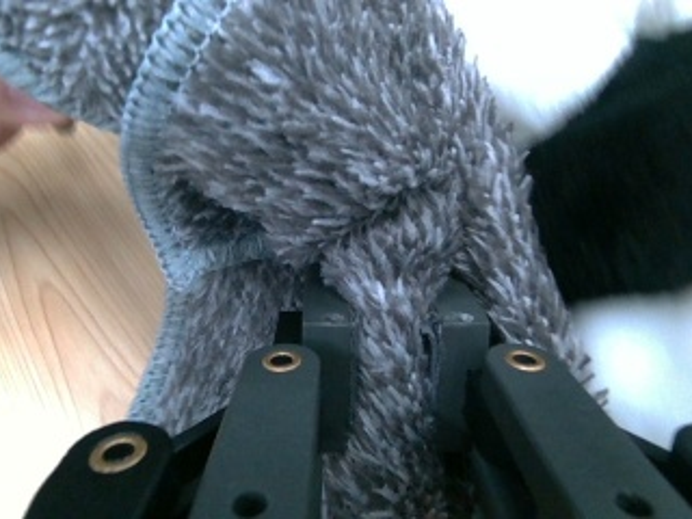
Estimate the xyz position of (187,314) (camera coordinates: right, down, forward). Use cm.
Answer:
(-3.9, 1.4, 11.5)

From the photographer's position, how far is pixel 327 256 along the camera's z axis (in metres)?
0.089

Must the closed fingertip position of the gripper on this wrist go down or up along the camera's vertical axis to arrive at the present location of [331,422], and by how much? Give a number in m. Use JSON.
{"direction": "down", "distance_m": 0.021}

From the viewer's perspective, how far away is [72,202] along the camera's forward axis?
0.210 meters

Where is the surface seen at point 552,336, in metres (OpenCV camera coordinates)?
(0.039, 0.015, 0.090)

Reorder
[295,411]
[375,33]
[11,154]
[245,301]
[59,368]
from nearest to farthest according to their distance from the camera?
[295,411]
[375,33]
[245,301]
[59,368]
[11,154]

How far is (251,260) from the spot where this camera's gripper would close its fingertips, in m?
0.031

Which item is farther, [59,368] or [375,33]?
[59,368]

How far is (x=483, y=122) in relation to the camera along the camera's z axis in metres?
0.089

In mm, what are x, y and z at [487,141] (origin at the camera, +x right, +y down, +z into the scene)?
(27, -22, 90)

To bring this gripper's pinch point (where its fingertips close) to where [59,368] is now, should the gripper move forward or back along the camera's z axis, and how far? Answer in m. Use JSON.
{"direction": "forward", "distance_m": 0.062}

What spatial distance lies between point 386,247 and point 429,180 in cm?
1.5

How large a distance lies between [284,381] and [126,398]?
0.127 m

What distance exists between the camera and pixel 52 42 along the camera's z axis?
0.075 metres

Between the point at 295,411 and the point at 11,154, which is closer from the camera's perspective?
the point at 295,411

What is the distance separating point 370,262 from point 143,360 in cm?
12.6

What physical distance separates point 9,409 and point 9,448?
1.4cm

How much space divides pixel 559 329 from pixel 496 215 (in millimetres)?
25

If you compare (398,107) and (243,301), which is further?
(243,301)

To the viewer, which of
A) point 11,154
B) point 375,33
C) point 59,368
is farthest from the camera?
point 11,154

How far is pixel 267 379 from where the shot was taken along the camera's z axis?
0.067 meters

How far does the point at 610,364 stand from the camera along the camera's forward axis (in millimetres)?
159

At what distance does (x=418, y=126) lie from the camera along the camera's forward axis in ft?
0.278

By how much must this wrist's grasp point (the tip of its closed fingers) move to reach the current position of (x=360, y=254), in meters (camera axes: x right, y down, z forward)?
(-0.004, -0.007, -0.028)

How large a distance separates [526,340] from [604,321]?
94 millimetres

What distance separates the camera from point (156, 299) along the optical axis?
185mm

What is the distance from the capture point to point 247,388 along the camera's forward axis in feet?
0.213
